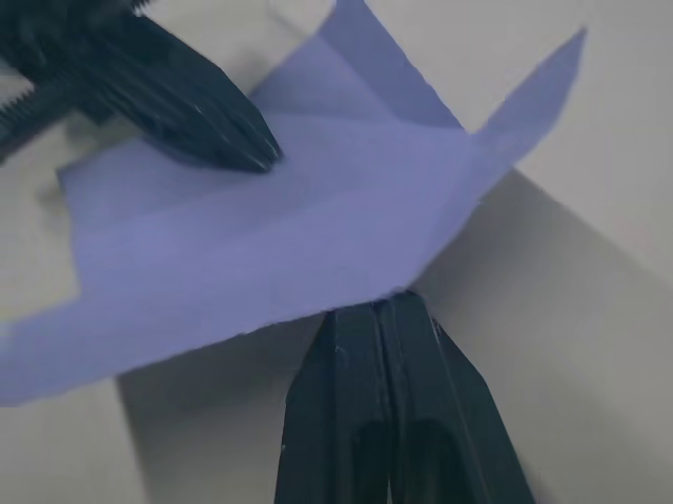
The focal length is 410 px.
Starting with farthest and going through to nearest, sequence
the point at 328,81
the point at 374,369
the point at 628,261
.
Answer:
1. the point at 328,81
2. the point at 628,261
3. the point at 374,369

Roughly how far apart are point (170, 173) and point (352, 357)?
0.11m

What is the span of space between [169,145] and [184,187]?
1.6 centimetres

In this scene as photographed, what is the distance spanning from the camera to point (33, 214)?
140 millimetres

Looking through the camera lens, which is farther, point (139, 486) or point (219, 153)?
point (219, 153)

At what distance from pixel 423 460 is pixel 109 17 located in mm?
160

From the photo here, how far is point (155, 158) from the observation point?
148 mm

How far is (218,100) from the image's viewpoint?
132 mm

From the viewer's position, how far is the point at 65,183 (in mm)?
146

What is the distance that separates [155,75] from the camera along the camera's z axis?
132mm

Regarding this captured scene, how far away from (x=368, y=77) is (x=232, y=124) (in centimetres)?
5.7

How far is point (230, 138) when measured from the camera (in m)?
0.13

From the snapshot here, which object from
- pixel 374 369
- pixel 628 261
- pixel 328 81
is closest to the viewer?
pixel 374 369

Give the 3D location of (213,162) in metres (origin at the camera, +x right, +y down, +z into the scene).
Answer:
(-0.042, -0.030, 0.140)

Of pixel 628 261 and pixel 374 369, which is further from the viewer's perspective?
pixel 628 261

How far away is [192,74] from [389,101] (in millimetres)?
68

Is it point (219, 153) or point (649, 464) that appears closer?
point (649, 464)

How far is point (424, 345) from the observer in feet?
0.22

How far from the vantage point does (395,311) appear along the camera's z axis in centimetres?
7.3

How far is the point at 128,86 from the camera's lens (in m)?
0.13

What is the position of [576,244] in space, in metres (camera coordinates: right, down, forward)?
(0.066, -0.001, 0.113)

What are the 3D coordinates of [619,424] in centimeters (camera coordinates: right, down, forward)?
(6.2, 3.8, 8.9)

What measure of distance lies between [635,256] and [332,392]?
0.10m
